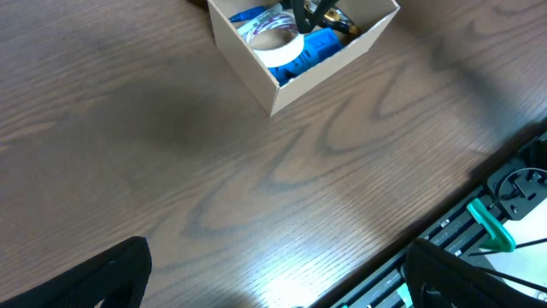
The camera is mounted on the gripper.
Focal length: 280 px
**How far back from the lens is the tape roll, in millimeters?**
Roughly 362 millimetres.

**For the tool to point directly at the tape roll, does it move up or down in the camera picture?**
Up.

